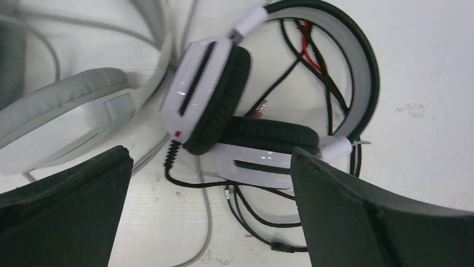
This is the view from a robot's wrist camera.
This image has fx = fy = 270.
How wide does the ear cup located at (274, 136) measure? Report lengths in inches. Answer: 0.9 inches
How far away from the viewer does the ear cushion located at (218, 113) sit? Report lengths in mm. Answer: 191 millimetres
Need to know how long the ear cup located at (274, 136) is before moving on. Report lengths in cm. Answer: 7.7 centimetres
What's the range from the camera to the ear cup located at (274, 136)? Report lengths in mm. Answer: 197 millimetres
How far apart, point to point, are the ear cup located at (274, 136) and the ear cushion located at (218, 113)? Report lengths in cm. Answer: 4.5 centimetres
